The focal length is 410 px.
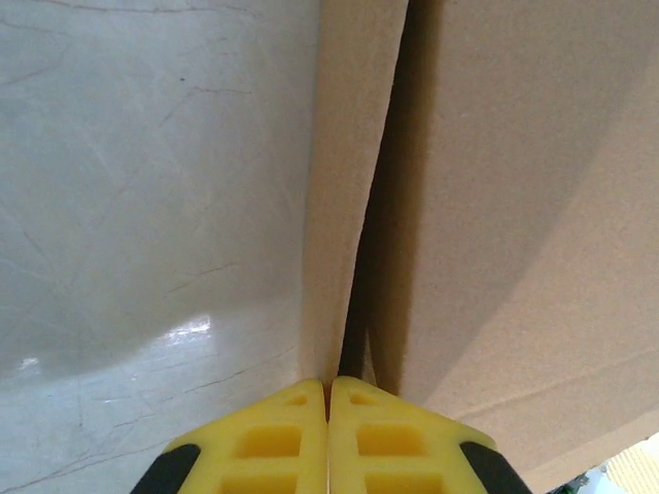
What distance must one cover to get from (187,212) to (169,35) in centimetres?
3.5

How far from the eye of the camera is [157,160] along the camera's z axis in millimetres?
82

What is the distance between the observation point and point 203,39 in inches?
3.15

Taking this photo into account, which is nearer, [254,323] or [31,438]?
[31,438]

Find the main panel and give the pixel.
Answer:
(515,206)

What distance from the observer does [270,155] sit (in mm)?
98

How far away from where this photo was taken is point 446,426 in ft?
0.22

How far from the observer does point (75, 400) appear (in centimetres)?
8.9

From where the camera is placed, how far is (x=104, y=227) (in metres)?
0.08

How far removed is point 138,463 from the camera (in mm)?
105

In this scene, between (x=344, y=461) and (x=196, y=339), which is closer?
(x=344, y=461)

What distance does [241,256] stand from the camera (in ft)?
0.34

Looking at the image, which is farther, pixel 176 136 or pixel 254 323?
pixel 254 323

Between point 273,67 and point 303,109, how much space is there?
0.01 metres

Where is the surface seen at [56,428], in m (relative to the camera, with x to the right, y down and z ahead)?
(-0.059, 0.040, 0.089)

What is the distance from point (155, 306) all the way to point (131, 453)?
0.137 ft

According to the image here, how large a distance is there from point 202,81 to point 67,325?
5.8 centimetres

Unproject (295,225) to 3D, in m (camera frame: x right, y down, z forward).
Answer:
(-0.008, -0.006, 0.110)
